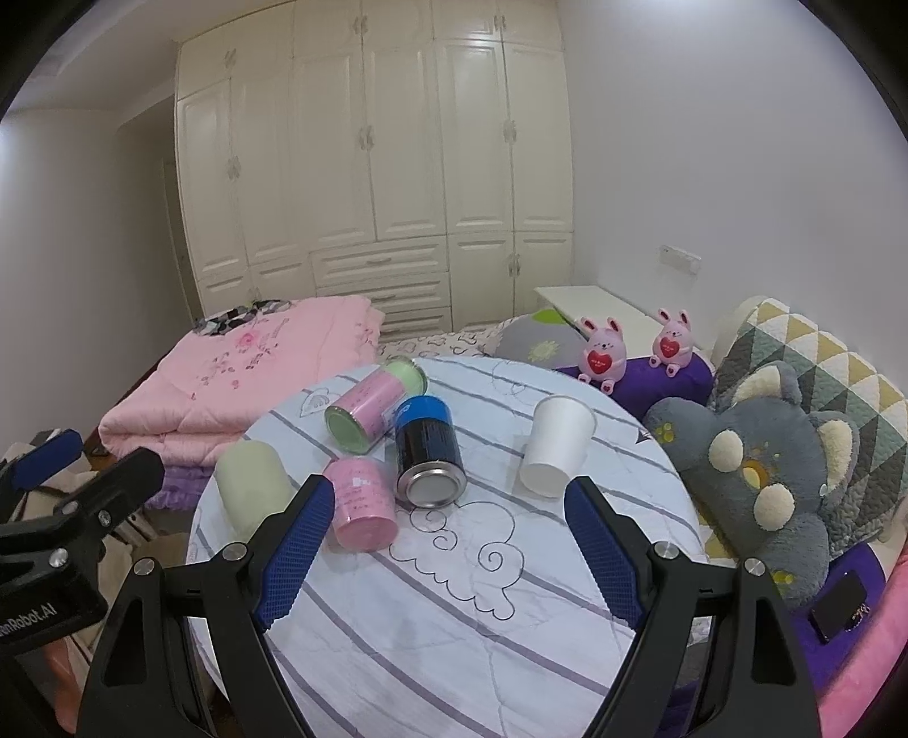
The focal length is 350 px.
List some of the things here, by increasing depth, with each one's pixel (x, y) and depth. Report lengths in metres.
1. pink cup: [364, 520], 0.260 m
2. black and blue can: [432, 474], 0.301 m
3. white paper cup: [563, 427], 0.327 m
4. pink and green can: [362, 415], 0.373 m
5. pink bunny toy: [603, 359], 0.708 m
6. pink bunny toy: [673, 347], 0.749 m
7. pink quilt: [206, 393], 0.837 m
8. white wall socket: [685, 262], 1.063 m

